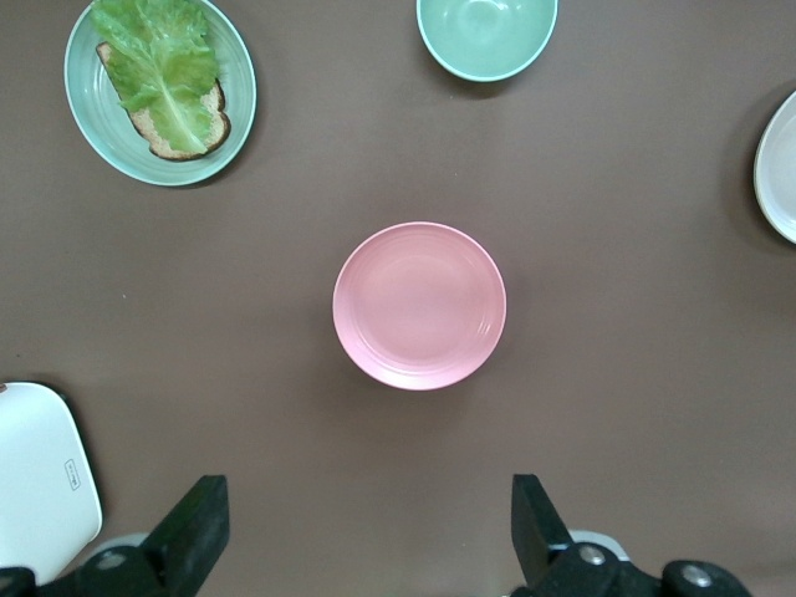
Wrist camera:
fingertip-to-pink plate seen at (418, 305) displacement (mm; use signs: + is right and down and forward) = [29, -25, 410]
